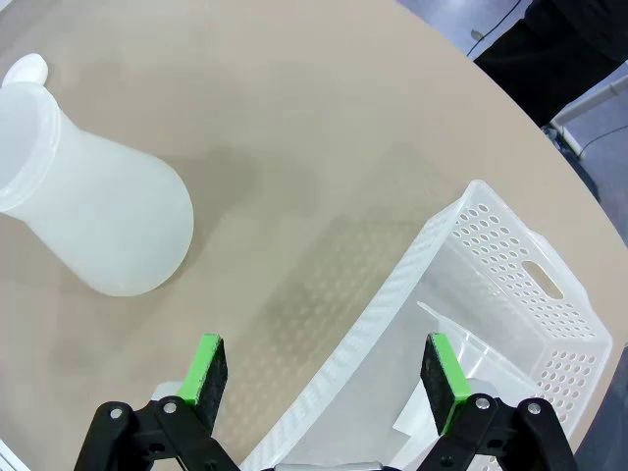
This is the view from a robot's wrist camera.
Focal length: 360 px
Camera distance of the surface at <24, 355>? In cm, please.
21.3 cm
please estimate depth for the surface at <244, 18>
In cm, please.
28.6 cm
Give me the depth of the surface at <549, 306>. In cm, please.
26.5 cm
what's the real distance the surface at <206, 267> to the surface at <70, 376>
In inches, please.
5.8 in
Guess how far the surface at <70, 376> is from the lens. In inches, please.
8.6 in
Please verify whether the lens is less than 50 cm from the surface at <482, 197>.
Yes
